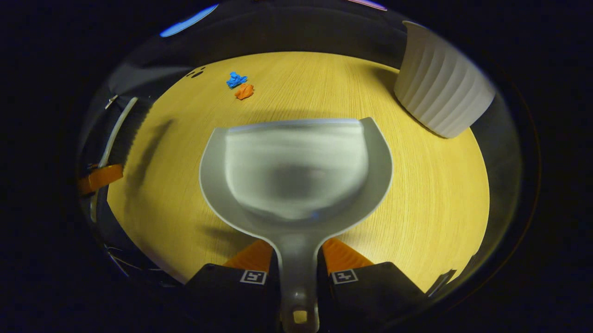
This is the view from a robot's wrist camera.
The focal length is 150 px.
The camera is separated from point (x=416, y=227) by 12.6 cm.
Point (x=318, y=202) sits 14.9 cm from the camera.
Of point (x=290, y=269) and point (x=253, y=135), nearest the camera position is point (x=290, y=269).
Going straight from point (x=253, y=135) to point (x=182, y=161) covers 13.4 cm.
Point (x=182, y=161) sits 18.7 cm from the camera.
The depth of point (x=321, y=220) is 14.0 cm.
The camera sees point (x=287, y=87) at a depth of 23.9 cm.
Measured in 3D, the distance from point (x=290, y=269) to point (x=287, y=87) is 30.1 cm.
